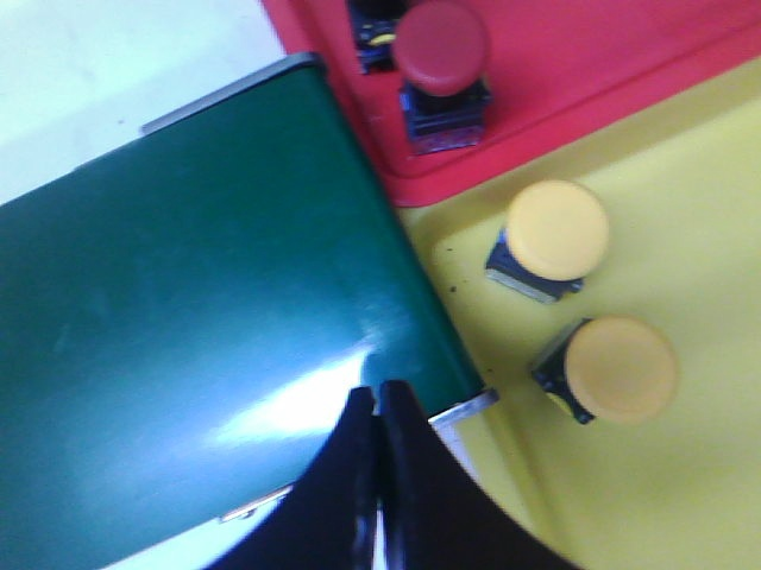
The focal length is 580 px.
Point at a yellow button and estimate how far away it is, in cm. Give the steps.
Location: (555, 226)
Edge pixels: (508, 230), (608, 230)
Size in the image = 608 - 508 = 100 px
Actual size ≈ 3.6 cm
Depth = focal length · actual size / size in the image = 580 · 3.6 / 100 = 20.9 cm
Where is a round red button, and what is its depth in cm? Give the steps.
Location: (440, 48)
Edge pixels: (392, 48), (488, 48)
Size in the image = 488 - 392 = 96 px
Actual size ≈ 3.7 cm
Depth = focal length · actual size / size in the image = 580 · 3.7 / 96 = 22.4 cm
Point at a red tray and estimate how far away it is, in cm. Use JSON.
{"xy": [577, 64], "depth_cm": 30.7}
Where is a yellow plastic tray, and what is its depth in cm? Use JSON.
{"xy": [659, 493], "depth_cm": 27.1}
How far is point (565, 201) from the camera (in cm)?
21.9
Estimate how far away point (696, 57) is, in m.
0.27
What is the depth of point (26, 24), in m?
0.33
